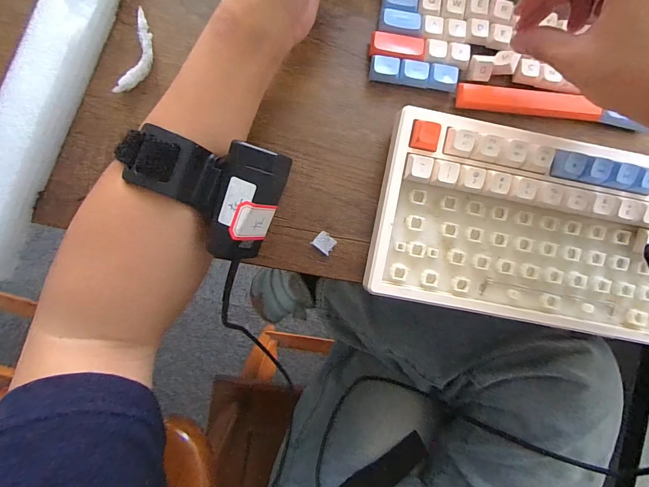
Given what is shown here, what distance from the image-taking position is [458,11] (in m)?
0.262

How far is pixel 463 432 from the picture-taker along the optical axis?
410 mm

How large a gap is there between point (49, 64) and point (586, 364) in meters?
0.511

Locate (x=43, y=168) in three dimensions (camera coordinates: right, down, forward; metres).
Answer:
(-0.204, -0.054, 0.246)

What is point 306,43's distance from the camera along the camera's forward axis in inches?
10.42

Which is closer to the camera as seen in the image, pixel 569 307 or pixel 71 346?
pixel 71 346

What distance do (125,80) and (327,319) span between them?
0.402 metres

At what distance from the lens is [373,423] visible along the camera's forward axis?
440 millimetres

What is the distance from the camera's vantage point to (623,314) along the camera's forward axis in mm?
264

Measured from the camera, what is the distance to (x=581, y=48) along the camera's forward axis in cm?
18.9

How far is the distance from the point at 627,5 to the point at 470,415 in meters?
0.401

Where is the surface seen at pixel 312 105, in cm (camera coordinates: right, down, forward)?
(-0.9, -10.8, 26.6)

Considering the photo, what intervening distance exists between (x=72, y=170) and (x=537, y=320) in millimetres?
374

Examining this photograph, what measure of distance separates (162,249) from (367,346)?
34.6 centimetres

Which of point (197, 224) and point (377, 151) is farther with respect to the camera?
point (377, 151)

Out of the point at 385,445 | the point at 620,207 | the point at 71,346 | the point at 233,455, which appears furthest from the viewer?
the point at 233,455

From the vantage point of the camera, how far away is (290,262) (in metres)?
0.264

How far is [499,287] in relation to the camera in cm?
26.1

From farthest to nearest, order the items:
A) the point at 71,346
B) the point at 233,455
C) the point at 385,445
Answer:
the point at 233,455
the point at 385,445
the point at 71,346

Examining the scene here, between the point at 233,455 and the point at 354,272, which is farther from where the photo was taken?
the point at 233,455

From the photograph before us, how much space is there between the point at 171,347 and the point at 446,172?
96.9 cm

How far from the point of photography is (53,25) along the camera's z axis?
0.736ft

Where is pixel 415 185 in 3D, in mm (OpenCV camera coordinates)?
(67, -43, 250)
